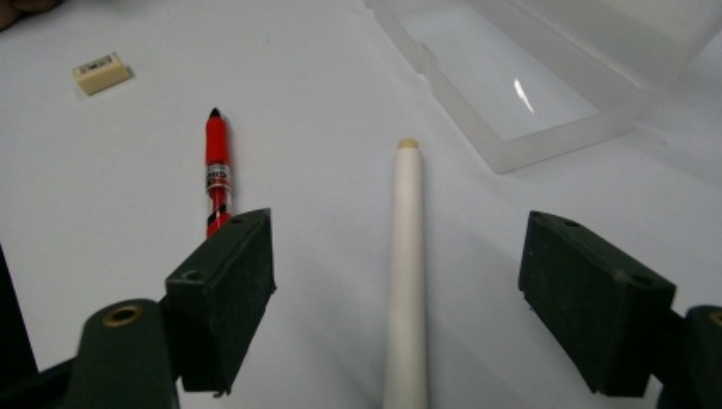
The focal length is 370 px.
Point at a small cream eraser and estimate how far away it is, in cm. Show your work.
Pixel: (101, 72)
Edge pixels: (97, 60), (108, 87)
Size in the image = sqrt((108 - 97)^2 + (87 - 60)^2) = 29 px
Actual size: about 2.1 cm
Depth = focal length * actual size / size in the image = 370 * 2.1 / 29 = 26.8 cm
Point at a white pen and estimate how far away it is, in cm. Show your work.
Pixel: (407, 273)
Edge pixels: (390, 273), (424, 273)
Size in the image = 424 - 390 = 34 px
Actual size: about 1.3 cm
Depth = focal length * actual size / size in the image = 370 * 1.3 / 34 = 14.1 cm
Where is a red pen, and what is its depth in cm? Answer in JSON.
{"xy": [217, 174], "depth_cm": 18.0}
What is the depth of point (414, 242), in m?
0.145
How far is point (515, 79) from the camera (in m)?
0.212
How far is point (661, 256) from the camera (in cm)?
13.6
